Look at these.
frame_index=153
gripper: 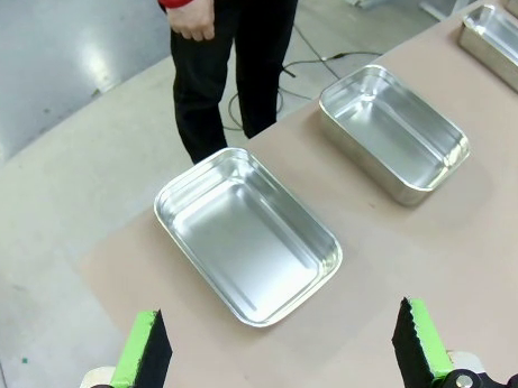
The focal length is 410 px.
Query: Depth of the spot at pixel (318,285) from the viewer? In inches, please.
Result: About 15.0 inches
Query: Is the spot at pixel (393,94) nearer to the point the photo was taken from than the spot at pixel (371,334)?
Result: No
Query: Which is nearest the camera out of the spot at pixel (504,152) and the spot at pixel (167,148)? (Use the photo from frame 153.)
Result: The spot at pixel (504,152)
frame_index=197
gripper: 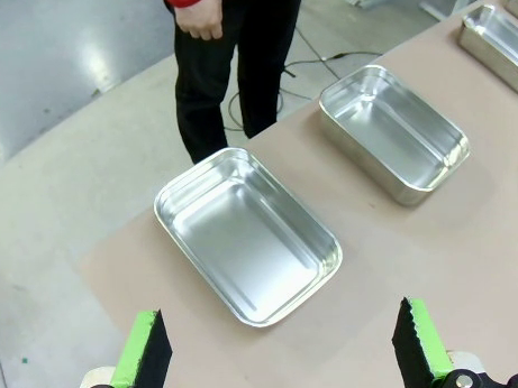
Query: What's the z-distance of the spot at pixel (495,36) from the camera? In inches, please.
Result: About 26.3 inches
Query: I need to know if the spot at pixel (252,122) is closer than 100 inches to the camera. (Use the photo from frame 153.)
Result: Yes
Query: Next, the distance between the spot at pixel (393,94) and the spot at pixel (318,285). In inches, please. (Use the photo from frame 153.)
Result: About 11.9 inches
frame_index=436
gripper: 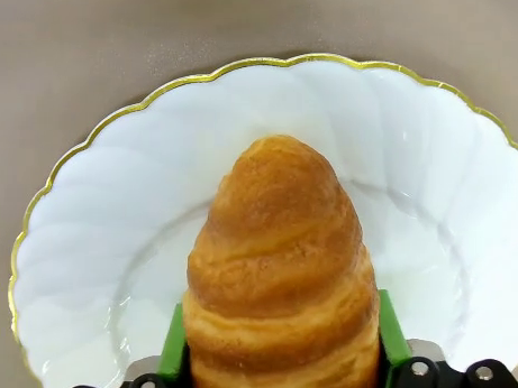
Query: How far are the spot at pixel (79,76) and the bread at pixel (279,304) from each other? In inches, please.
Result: About 3.4 inches
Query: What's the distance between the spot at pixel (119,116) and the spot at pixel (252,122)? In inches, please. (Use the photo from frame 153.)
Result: About 25.3 inches
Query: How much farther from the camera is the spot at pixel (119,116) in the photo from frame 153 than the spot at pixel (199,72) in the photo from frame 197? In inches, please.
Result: 27.0 inches
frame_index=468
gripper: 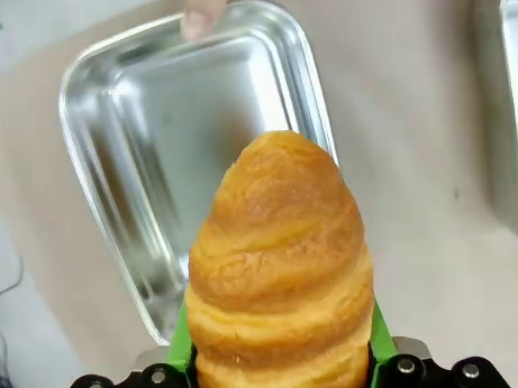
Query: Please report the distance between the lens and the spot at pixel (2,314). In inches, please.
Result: About 51.8 inches
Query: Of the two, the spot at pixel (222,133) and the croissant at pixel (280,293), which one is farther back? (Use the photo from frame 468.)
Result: The spot at pixel (222,133)
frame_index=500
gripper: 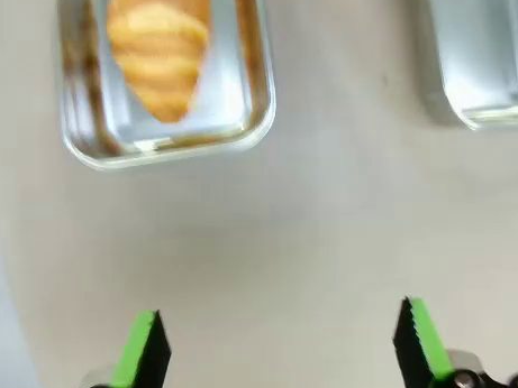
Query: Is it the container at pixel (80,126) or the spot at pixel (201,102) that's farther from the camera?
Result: The spot at pixel (201,102)
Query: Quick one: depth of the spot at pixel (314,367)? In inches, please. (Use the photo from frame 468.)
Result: About 3.9 inches
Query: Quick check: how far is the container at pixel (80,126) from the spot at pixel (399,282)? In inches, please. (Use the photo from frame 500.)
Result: About 10.3 inches
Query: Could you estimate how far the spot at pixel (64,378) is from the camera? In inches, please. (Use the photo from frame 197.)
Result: About 45.1 inches
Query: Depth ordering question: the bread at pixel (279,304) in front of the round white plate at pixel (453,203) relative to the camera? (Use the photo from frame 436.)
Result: Yes
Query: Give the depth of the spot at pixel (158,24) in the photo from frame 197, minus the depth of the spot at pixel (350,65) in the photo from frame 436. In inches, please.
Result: 74.3 inches
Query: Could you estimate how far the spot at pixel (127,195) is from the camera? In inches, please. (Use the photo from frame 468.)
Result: About 9.6 inches
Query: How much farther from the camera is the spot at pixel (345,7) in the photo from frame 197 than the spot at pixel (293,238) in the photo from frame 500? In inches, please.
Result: 70.3 inches
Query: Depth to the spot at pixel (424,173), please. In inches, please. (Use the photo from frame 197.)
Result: About 20.2 inches
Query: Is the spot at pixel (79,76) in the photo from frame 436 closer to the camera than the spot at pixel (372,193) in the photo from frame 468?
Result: Yes
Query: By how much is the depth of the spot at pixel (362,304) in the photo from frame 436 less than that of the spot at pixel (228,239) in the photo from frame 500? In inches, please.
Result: 7.5 inches
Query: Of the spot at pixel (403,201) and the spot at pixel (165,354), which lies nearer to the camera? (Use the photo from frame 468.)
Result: The spot at pixel (165,354)
